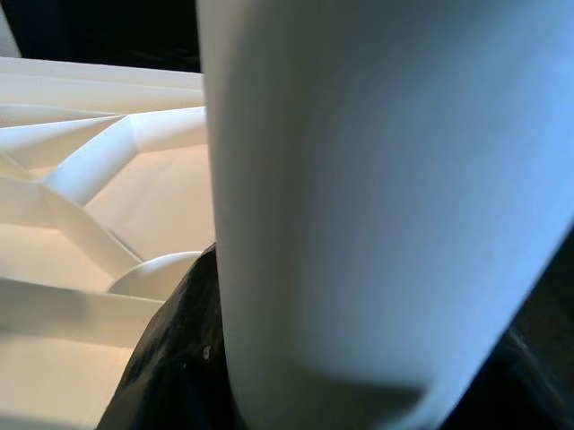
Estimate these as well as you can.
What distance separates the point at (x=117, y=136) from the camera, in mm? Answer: 280 mm.
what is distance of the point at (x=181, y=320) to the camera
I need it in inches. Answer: 2.4 in.
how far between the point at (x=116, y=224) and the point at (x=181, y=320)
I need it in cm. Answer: 16.2 cm.
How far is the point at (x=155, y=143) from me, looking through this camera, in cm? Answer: 29.6 cm.
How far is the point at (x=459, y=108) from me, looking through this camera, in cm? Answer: 4.2 cm.
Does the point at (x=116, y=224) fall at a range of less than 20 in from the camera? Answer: Yes.
